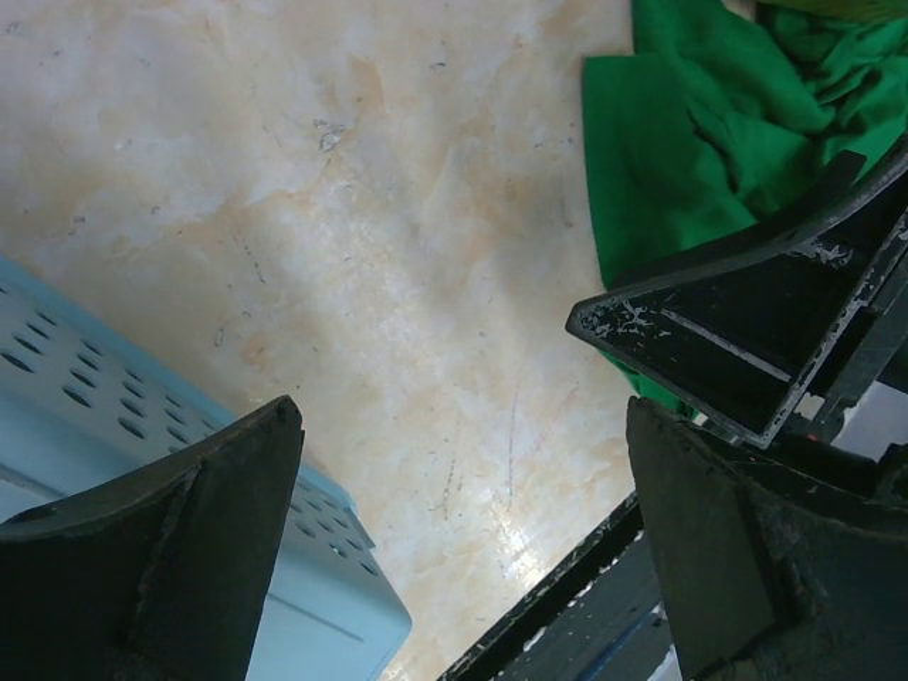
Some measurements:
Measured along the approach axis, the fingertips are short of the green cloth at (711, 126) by 199mm.
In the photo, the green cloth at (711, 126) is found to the right of the gripper.
